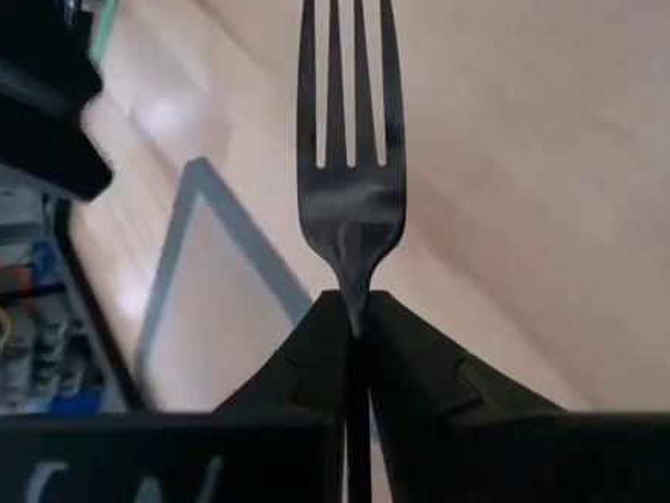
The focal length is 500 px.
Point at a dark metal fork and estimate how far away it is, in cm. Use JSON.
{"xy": [351, 197], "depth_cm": 10.7}
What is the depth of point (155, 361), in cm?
46.3
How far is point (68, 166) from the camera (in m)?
0.121
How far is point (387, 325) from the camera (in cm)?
8.7
